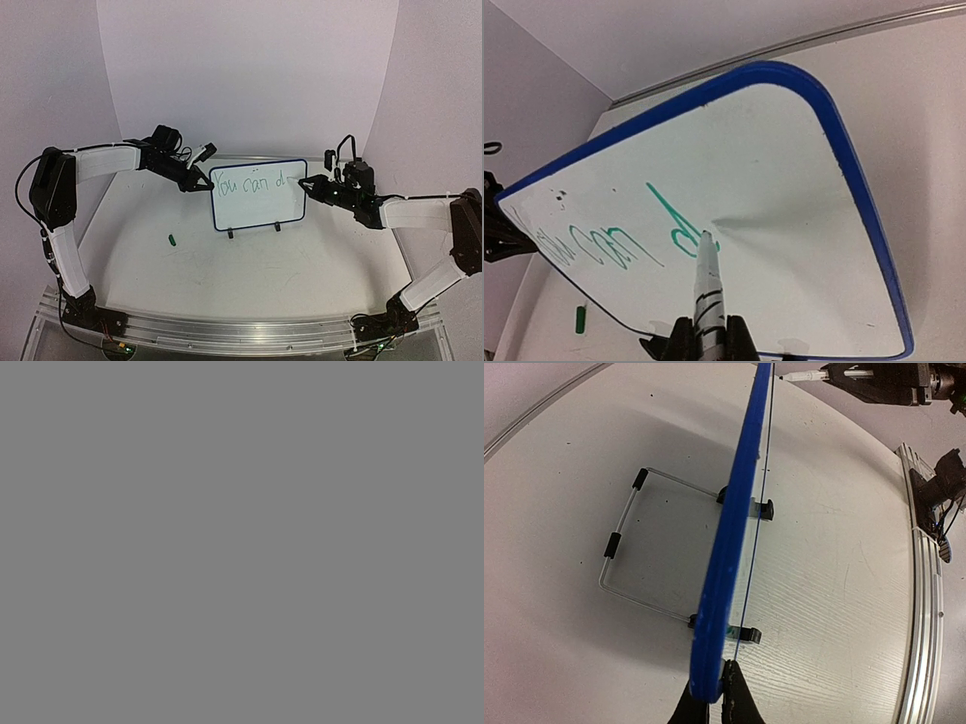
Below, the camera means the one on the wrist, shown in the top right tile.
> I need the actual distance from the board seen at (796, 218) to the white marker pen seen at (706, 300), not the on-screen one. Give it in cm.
4.9
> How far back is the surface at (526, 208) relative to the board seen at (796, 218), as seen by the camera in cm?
10.1
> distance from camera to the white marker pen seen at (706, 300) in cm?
9.9
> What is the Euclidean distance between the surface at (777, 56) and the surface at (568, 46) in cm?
51.5
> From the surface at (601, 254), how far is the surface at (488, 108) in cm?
64.1
